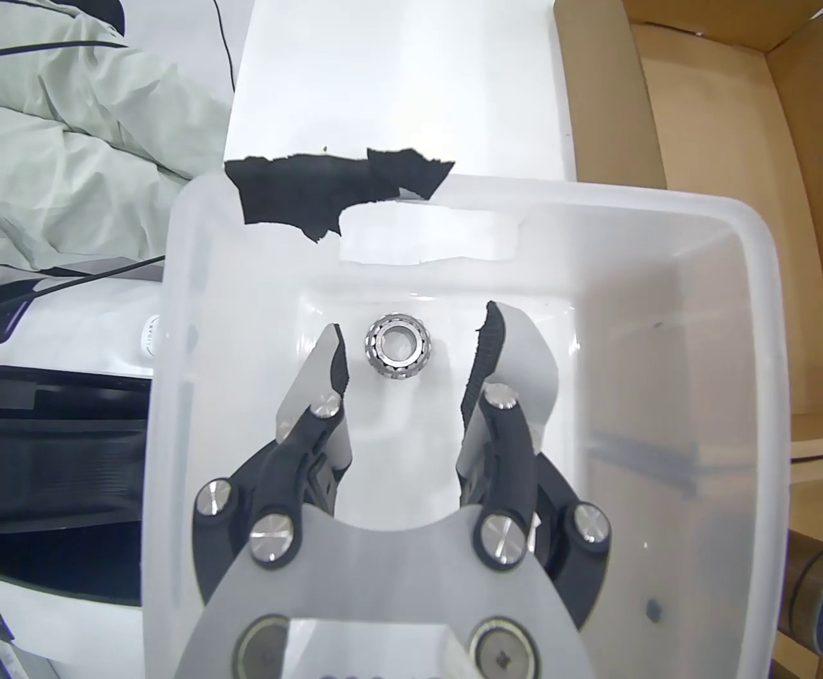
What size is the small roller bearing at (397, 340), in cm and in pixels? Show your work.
Physical size: about 3.5 cm
Opposite edges: (397, 314), (397, 379)
Size in the image = 379 - 314 = 65 px
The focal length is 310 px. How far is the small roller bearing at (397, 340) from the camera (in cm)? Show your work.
Depth = focal length * physical size / size in the image = 310 * 3.5 / 65 = 16.7 cm
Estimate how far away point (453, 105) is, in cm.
20.3
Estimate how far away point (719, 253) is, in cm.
10.1
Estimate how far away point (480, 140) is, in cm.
20.0
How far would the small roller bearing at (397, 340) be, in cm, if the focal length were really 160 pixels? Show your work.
Depth = focal length * physical size / size in the image = 160 * 3.5 / 65 = 8.6 cm
